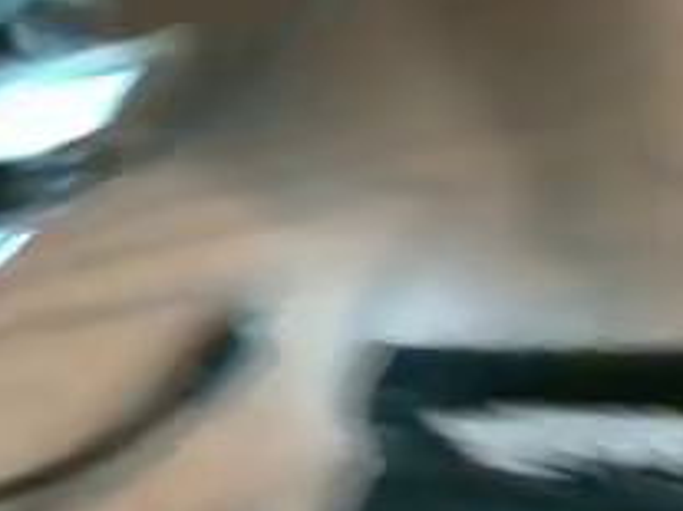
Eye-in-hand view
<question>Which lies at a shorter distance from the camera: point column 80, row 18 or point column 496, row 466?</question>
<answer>point column 496, row 466</answer>
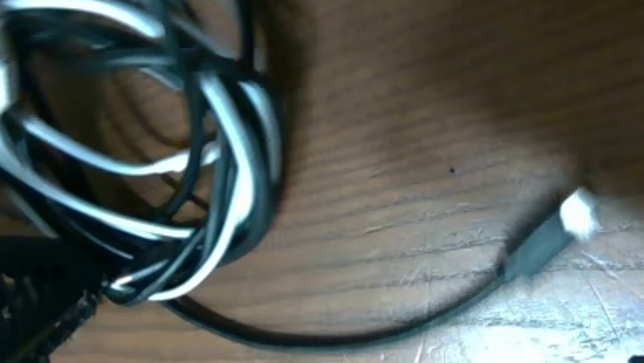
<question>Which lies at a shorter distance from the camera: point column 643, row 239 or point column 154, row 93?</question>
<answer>point column 643, row 239</answer>
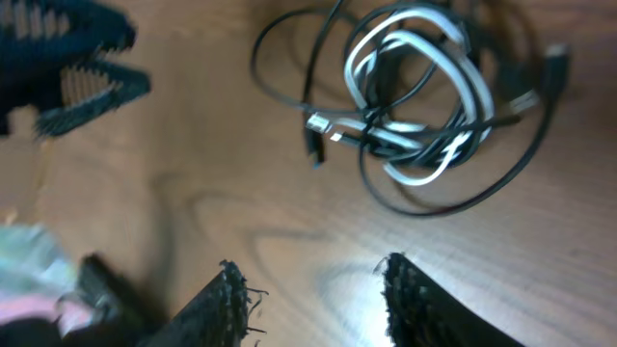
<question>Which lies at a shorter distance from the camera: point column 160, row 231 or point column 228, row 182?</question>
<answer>point column 228, row 182</answer>
